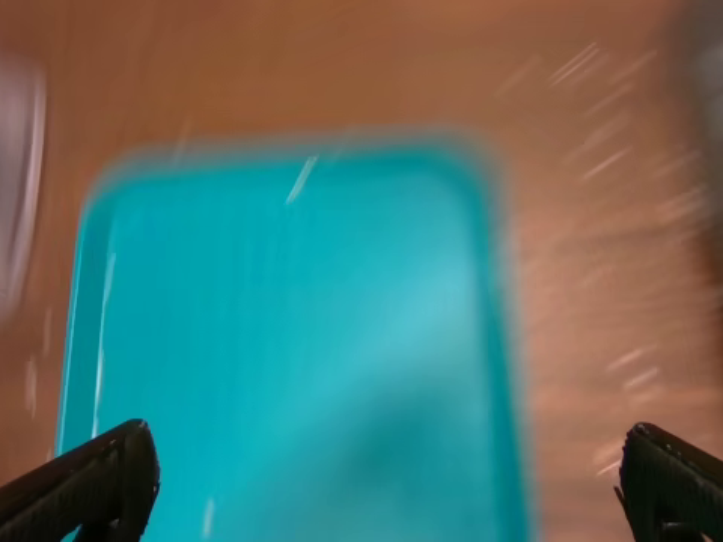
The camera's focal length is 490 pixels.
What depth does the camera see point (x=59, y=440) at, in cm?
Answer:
34.3 cm
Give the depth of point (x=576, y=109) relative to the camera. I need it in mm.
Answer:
347 mm
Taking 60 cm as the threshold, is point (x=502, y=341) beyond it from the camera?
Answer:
No
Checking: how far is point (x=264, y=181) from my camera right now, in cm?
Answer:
37.0 cm
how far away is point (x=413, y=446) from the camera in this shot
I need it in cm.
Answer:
31.1 cm
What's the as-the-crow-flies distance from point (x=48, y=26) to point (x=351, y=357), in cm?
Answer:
39.9 cm
